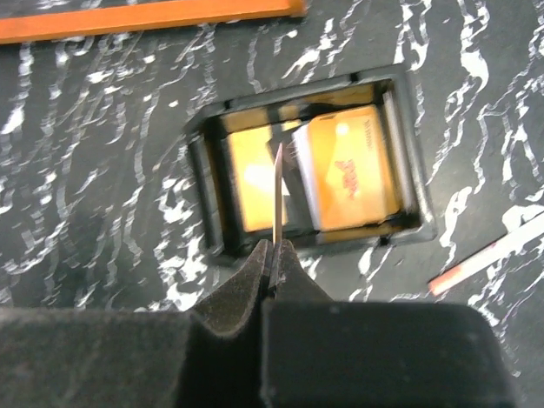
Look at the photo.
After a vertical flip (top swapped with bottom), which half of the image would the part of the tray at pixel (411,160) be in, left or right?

Right.

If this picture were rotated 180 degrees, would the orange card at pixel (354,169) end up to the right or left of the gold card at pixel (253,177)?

Left.

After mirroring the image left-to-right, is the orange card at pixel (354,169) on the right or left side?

Left.

